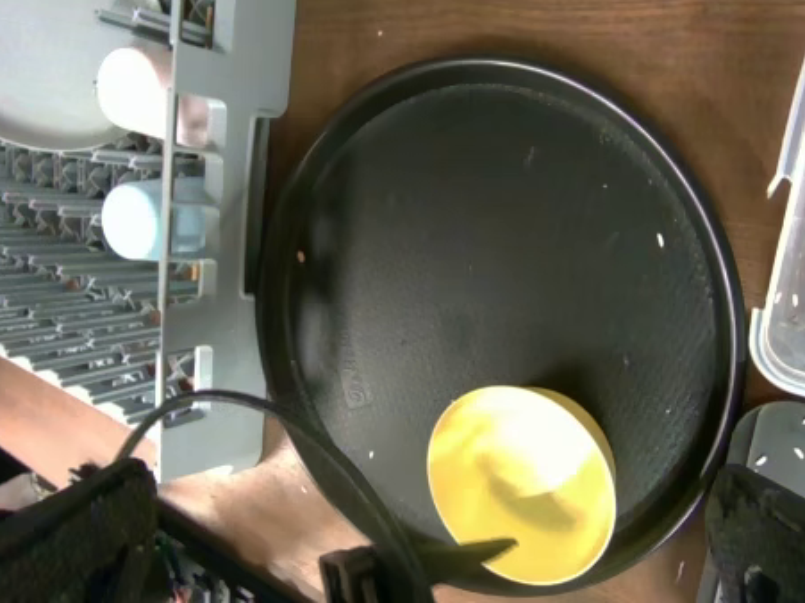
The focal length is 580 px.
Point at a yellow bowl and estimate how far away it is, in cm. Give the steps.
Pixel: (518, 459)
Edge pixels: (431, 486), (613, 486)
Apparent size = 613 − 431 = 182 px
Real size ≈ 11.7 cm
Distance = focal length × real size ÷ apparent size = 580 × 11.7 ÷ 182 = 37.3 cm
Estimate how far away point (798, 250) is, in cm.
29.5
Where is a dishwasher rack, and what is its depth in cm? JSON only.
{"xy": [99, 318], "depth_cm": 61.5}
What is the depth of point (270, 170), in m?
0.496
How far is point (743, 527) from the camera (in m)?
0.085
